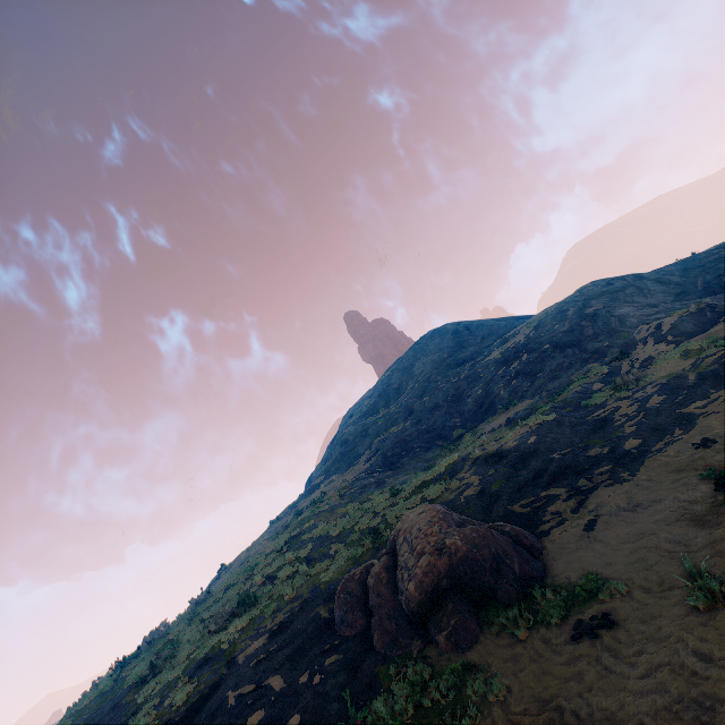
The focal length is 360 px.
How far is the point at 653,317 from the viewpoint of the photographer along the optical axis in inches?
859

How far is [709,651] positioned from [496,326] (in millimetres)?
40495

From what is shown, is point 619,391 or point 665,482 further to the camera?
point 619,391

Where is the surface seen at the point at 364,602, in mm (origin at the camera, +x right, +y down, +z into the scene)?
(48, 6754, 10219)

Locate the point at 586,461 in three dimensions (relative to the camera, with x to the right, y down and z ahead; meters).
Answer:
(7.51, 3.33, 12.17)

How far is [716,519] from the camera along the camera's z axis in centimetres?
684

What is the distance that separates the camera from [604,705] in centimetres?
490

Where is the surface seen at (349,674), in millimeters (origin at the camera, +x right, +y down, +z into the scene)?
(-311, 7439, 8641)

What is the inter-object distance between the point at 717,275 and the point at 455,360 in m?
21.2

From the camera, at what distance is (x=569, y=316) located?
89.8ft

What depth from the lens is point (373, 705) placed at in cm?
751

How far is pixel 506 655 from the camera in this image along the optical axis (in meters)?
6.96

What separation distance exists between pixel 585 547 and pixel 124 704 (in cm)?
1647

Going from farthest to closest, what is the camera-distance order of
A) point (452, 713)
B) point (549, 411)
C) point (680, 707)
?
point (549, 411) > point (452, 713) > point (680, 707)

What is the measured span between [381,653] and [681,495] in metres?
7.93

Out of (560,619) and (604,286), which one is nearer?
(560,619)

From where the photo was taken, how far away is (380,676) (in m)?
8.22

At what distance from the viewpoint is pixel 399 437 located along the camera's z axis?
30297mm

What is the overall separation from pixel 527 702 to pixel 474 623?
232 centimetres

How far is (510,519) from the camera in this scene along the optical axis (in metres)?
11.2

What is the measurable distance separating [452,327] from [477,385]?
19148 mm

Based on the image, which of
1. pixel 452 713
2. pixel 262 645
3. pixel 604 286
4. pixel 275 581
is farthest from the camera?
pixel 604 286

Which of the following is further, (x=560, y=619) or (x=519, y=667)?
(x=560, y=619)
